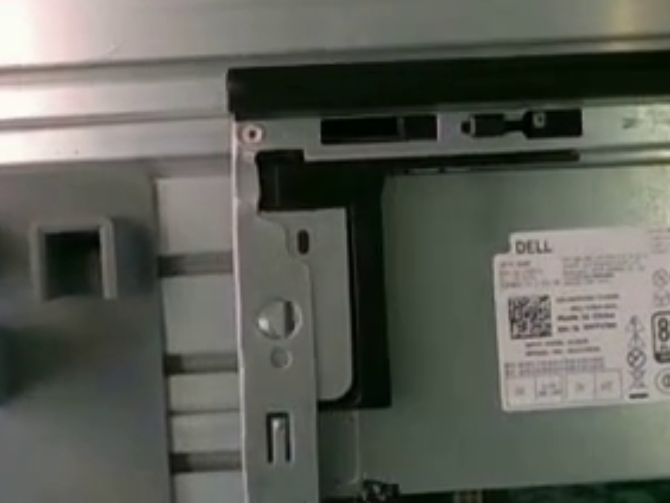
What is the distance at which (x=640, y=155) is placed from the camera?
8.87 inches

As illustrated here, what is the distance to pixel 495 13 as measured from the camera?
38.2 centimetres

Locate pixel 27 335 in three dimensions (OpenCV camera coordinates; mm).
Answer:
(-122, 33, 370)

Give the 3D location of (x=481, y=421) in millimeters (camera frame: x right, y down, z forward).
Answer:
(34, 40, 229)

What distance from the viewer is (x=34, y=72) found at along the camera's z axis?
371 millimetres

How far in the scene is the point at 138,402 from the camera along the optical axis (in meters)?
0.375

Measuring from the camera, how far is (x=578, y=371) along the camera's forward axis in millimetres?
230

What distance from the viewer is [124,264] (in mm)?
344

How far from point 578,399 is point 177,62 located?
21.9 centimetres

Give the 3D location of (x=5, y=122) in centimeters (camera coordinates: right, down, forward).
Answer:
(-13.3, -5.2, 37.1)

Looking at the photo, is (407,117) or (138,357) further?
(138,357)

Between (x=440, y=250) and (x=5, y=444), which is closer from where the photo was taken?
(x=440, y=250)

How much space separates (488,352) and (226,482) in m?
0.188

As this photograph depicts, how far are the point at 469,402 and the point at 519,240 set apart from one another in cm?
4.0

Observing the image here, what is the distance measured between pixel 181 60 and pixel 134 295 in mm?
96

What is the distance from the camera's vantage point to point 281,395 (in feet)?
0.695

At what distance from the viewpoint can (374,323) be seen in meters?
0.214

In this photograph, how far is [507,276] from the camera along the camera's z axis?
0.745 ft

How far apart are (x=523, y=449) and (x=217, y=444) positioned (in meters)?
0.181

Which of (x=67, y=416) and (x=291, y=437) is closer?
(x=291, y=437)

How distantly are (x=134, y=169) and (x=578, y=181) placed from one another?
0.661 feet
